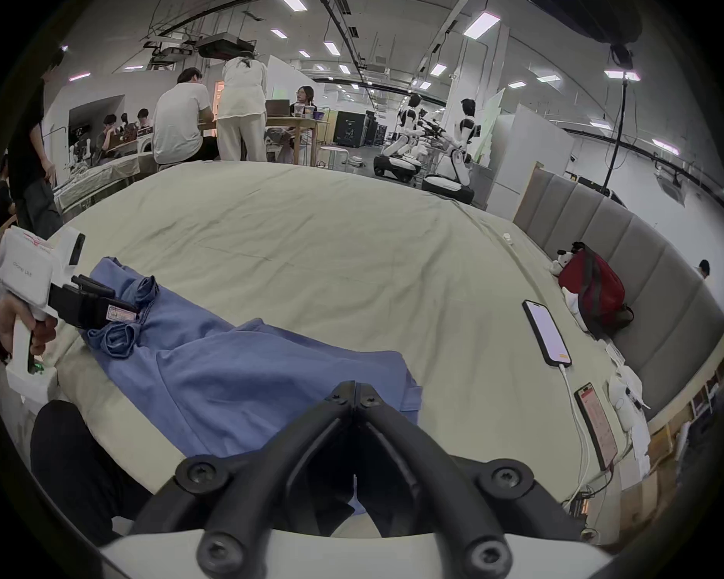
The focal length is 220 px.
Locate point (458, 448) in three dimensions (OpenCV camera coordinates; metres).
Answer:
(0.095, 0.156, 0.165)

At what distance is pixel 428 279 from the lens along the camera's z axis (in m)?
0.371

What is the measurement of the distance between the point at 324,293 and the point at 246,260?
0.468 feet

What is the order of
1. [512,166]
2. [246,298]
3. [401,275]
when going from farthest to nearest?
[512,166] > [401,275] > [246,298]

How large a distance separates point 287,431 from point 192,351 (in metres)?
0.144

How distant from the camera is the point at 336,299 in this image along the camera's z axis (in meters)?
0.290

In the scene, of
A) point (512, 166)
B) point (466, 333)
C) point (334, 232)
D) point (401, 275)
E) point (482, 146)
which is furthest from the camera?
point (482, 146)

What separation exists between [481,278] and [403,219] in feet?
0.887

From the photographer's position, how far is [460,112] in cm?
375.7

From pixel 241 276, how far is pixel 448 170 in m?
3.780

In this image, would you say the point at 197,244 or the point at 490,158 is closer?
the point at 197,244

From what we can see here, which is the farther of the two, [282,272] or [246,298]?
[282,272]

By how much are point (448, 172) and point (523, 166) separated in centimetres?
129.1

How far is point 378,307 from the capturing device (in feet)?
0.968

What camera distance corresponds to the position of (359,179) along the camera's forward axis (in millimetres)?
867

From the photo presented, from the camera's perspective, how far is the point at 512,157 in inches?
82.24

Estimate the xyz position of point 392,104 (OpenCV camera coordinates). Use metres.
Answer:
(0.967, -5.780, 5.217)

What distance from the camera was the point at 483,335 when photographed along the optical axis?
0.292 meters

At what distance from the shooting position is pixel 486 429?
0.182 meters

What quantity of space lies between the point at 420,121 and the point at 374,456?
378.5 centimetres

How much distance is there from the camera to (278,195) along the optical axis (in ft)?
1.848

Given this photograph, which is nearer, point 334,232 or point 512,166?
point 334,232

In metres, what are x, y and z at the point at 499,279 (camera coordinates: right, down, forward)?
(0.310, -0.022, 0.434)
